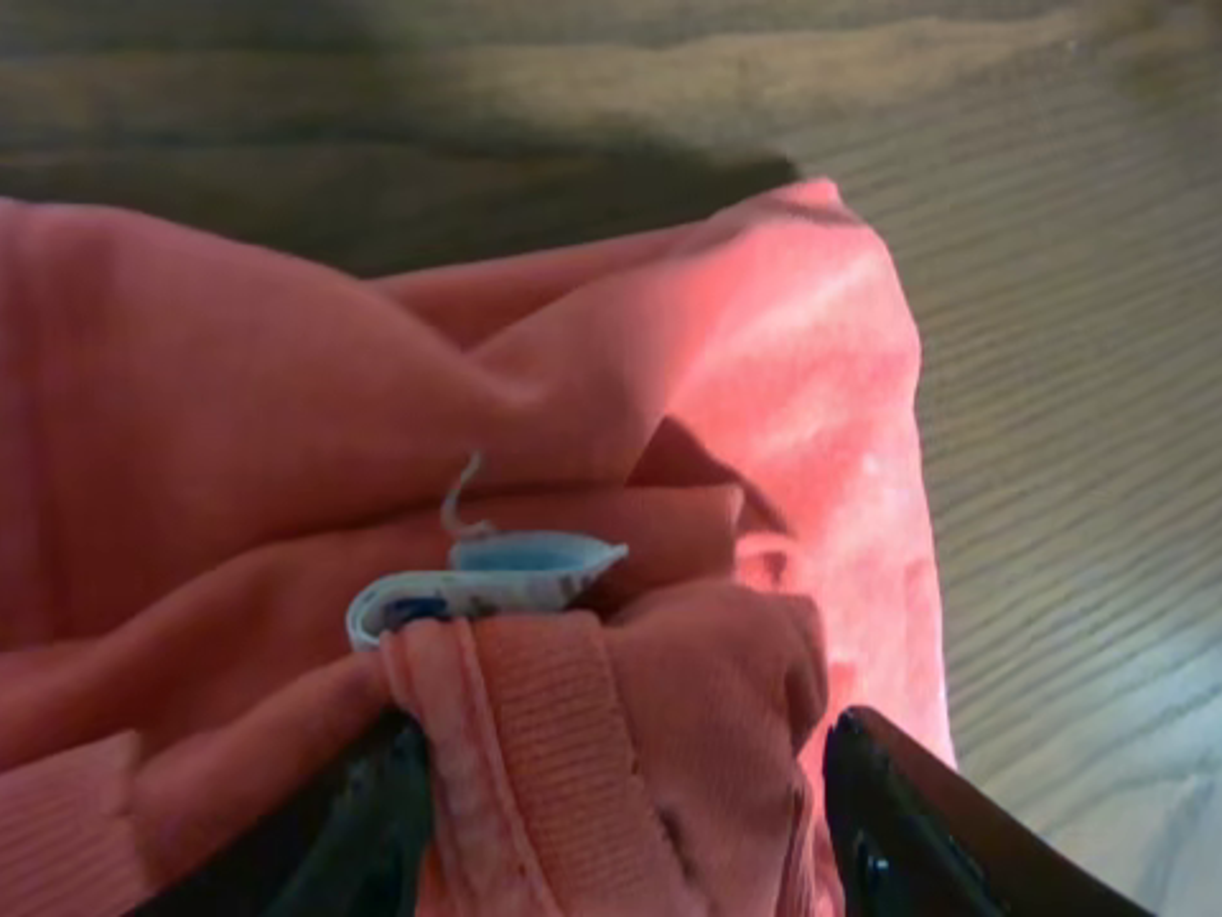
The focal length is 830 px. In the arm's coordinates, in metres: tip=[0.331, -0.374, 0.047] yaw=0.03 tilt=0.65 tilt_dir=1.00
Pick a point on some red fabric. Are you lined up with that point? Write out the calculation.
Red fabric: at (151, 421)
Going straight down, the gripper lands at: (623, 752)
Offset right in the picture ≈ -0.054 m
Offset up in the picture ≈ 0.039 m
Picture right, in the arm's axes = (cos(yaw), sin(yaw)) = (cos(0.03), sin(0.03)) = (1.000, 0.030)
Picture up, in the arm's axes = (-sin(yaw), cos(yaw)) = (-0.030, 1.000)
Move = offset right × picture right + offset up × picture up = -0.054 × (1.000, 0.030) + 0.039 × (-0.030, 1.000) = (-0.055, 0.037) m
Target = tip + move = (0.331, -0.374) + (-0.055, 0.037) = (0.276, -0.337) m
Distance to move = √((-0.055)² + 0.037²) = 0.066 m
Lined up (within 0.02 m)? 0.066 ≥ 0.02, so no
